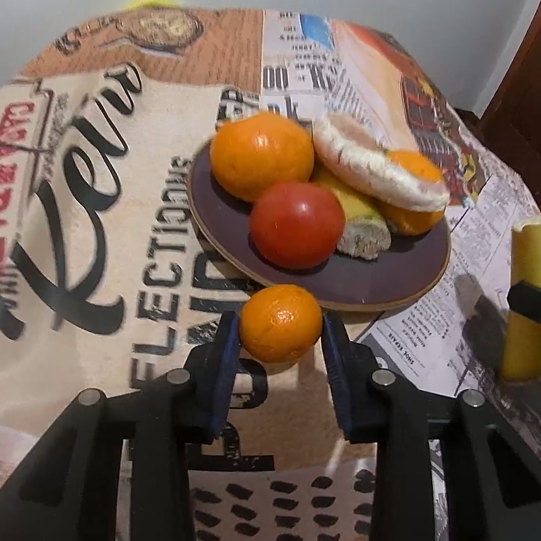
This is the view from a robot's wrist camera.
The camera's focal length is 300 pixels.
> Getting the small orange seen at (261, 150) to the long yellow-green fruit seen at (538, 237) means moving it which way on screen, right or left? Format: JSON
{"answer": "right"}
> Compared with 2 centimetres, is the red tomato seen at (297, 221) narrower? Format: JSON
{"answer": false}
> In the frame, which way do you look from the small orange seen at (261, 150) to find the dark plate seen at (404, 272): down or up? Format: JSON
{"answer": "down"}
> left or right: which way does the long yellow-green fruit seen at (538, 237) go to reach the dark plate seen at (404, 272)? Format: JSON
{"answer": "left"}
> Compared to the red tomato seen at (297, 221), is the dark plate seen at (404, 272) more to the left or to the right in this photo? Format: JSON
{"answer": "right"}
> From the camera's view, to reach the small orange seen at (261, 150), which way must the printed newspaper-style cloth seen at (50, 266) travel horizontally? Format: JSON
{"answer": "right"}
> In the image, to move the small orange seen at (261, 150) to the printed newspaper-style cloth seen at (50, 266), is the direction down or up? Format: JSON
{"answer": "down"}
